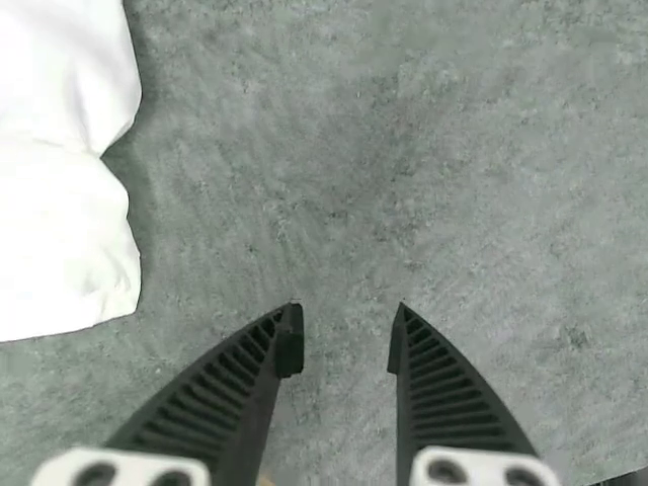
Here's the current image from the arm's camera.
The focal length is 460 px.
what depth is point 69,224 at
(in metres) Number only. 0.244
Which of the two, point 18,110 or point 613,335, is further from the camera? point 613,335
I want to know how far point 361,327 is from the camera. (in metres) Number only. 0.283
